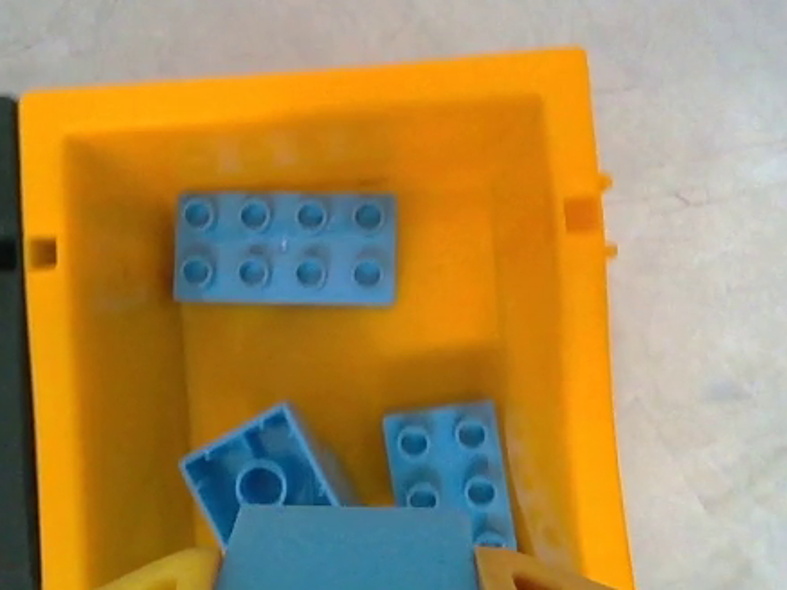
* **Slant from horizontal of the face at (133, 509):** 89 deg
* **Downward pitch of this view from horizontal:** 87 deg
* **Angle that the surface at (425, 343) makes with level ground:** 1 deg
